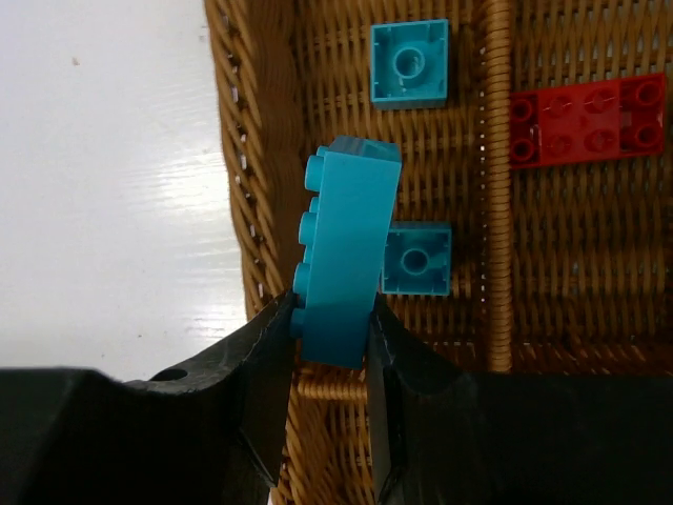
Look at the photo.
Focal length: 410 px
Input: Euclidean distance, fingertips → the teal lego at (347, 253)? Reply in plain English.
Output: The Euclidean distance from the gripper fingertips to the teal lego at (347, 253) is 4.5 cm.
